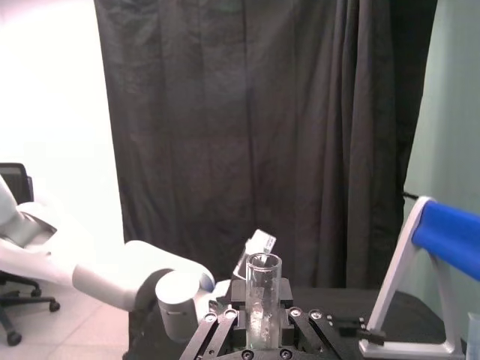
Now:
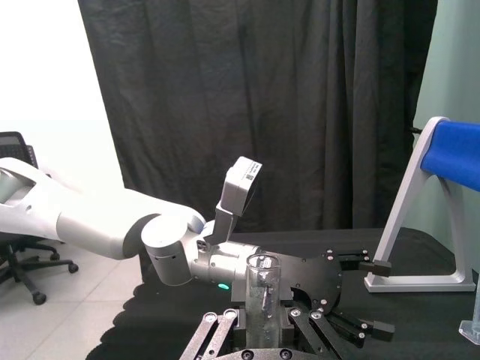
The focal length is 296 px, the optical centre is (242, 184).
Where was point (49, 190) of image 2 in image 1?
[68, 238]
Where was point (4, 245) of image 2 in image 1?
out of view
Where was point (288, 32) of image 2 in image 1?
[291, 97]
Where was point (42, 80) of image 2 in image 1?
[53, 116]
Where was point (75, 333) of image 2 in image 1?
out of view
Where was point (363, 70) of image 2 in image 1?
[359, 139]
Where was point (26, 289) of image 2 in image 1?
[2, 328]
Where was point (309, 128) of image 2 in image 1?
[307, 185]
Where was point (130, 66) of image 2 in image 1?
[142, 114]
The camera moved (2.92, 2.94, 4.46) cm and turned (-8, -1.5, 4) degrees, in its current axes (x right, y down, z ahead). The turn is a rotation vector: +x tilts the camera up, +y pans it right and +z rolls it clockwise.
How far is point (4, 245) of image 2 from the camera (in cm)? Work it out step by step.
In image 1: out of view, so can't triangulate
Depth by eye ~ 186.1 cm
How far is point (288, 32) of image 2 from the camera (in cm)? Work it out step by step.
In image 1: (291, 97)
Lens distortion: small
Without the rotation = (291, 97) rotated by (8, 1.5, -4) degrees = (294, 46)
Shift in y = 46 - 32 = 14 px
Pixels from centre = 46 - 184 = -138 px
Depth = (focal length * move down - pixels from centre * move ahead) / shift = (296 * 2.94 - (-138) * 4.46) / 14 = (870.24 - (-615.48)) / 14 = 1485.72 / 14 = 106.1 cm
